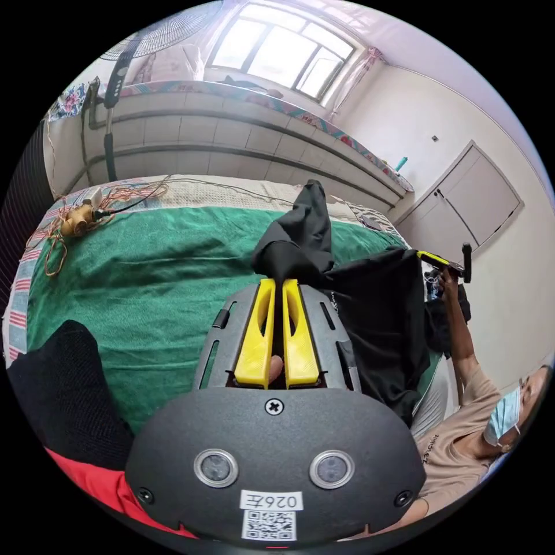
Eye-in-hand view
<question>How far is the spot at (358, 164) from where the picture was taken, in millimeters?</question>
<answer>Roughly 1298 mm.</answer>
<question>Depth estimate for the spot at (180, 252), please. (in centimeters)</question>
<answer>Roughly 29.0 cm.</answer>
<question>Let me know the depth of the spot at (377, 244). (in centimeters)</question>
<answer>68.5 cm from the camera.</answer>
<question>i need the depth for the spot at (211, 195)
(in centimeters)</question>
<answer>The depth is 42.6 cm.</answer>
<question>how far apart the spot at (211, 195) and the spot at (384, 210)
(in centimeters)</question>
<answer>Estimated: 281.1 cm.</answer>
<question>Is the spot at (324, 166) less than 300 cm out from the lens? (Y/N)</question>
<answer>Y</answer>
